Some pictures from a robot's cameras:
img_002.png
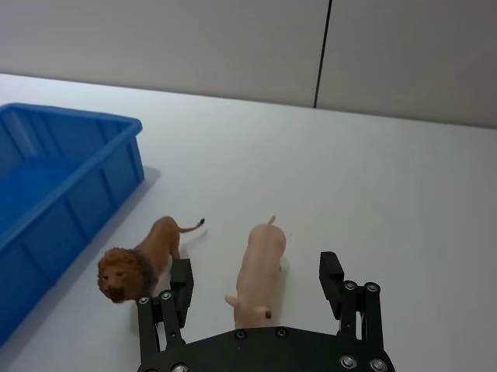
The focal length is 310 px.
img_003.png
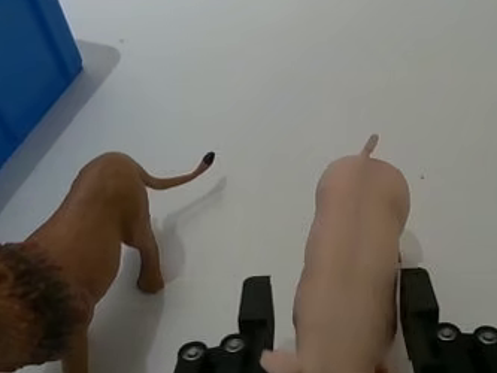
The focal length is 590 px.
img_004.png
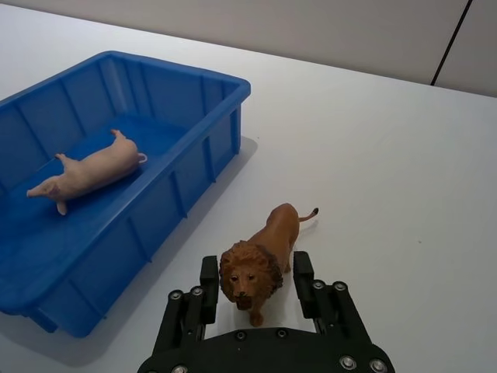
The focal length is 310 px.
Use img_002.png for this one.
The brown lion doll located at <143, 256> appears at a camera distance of 20.2 cm.
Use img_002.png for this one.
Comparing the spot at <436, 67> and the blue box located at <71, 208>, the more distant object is the spot at <436, 67>.
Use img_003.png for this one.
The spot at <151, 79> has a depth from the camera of 30.2 cm.
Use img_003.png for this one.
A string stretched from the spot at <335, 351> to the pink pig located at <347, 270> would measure 2.2 cm.
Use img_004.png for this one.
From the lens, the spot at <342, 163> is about 30.8 cm away.
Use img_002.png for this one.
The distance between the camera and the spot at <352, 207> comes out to 32.6 cm.
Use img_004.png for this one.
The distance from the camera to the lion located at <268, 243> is 17.5 cm.
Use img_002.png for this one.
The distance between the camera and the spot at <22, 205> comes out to 32.1 cm.
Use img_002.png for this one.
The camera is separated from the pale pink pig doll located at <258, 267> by 22.0 cm.
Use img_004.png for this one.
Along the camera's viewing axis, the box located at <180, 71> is 29.8 cm out.
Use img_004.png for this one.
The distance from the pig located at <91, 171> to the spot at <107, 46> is 35.8 cm.
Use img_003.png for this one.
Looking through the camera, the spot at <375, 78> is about 27.9 cm away.
